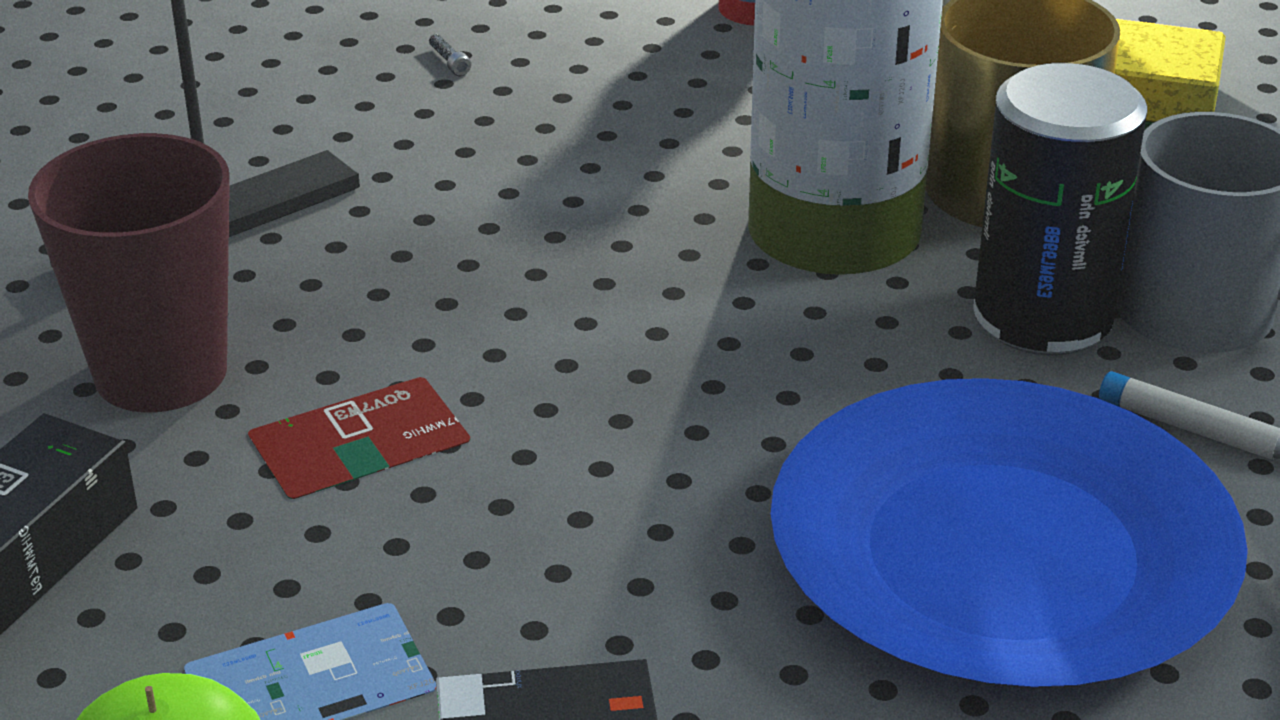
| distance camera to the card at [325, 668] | 82.5 centimetres. |
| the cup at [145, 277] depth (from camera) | 90.4 centimetres. |
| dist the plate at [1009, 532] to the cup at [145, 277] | 38.0 centimetres. |
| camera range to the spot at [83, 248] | 89.4 centimetres. |
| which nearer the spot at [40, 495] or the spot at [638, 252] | The spot at [40, 495]. |
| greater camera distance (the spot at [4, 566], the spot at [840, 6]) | The spot at [840, 6]. |
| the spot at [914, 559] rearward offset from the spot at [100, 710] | 15.4 centimetres. |
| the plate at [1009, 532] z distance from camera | 88.4 centimetres. |
